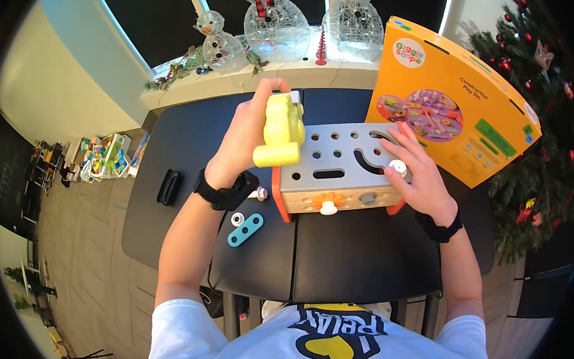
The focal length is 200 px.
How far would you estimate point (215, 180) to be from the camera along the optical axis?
0.816 feet

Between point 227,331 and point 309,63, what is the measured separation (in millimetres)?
1479

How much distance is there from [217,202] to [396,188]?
26.9cm

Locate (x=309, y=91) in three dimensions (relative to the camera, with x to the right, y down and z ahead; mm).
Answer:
(72, -286, 597)

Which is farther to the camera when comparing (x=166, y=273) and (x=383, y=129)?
(x=383, y=129)

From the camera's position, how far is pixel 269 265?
436mm

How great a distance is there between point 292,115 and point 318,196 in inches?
6.03

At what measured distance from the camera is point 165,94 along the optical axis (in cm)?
138.5

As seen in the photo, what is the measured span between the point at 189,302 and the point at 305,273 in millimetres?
251

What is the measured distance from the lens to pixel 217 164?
0.827 feet

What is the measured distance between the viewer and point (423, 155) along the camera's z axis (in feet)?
0.894

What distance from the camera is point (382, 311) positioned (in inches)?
15.57

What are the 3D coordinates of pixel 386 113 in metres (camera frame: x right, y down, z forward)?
(0.251, -0.163, 0.435)

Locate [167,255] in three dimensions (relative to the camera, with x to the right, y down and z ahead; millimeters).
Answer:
(-189, 123, 258)

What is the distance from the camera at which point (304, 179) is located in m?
0.317

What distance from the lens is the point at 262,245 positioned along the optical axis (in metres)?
0.445

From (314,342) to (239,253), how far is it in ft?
0.899

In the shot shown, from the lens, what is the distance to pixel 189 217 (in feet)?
0.849

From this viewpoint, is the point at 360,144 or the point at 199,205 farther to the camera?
the point at 360,144

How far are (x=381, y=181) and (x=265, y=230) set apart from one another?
11.06 inches
